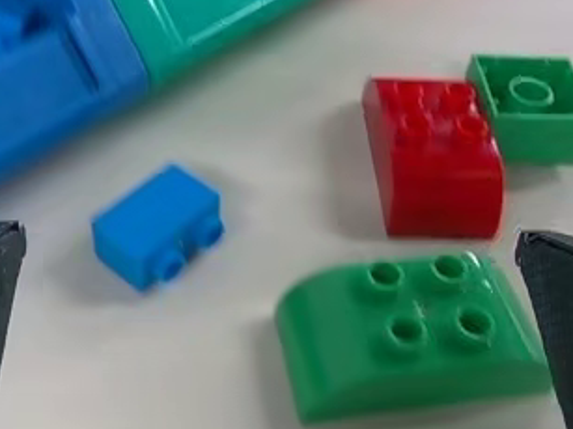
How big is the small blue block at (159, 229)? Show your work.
True size ≈ 3.5 cm
Opposite edges: (109, 266), (215, 190)
Size in the image = √((215 - 109)² + (266 - 190)²) = 130 px
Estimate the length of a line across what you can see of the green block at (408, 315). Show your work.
True size ≈ 3.3 cm
Opposite edges: (402, 262), (420, 406)
Size in the image = √((420 - 402)² + (406 - 262)²) = 145 px
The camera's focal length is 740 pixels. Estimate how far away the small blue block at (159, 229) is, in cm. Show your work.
Distance = focal length × true size / size in the image = 740 × 3.5 / 130 = 19.9 cm
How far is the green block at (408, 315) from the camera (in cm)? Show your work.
Distance = focal length × true size / size in the image = 740 × 3.3 / 145 = 16.8 cm
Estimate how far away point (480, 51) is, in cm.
27.2
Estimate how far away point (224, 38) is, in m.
0.234
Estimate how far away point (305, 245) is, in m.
0.204
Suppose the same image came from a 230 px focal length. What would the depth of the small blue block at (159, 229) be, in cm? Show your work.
Distance = focal length × true size / size in the image = 230 × 3.5 / 130 = 6.2 cm
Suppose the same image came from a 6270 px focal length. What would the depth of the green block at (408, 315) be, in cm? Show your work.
Distance = focal length × true size / size in the image = 6270 × 3.3 / 145 = 142.7 cm
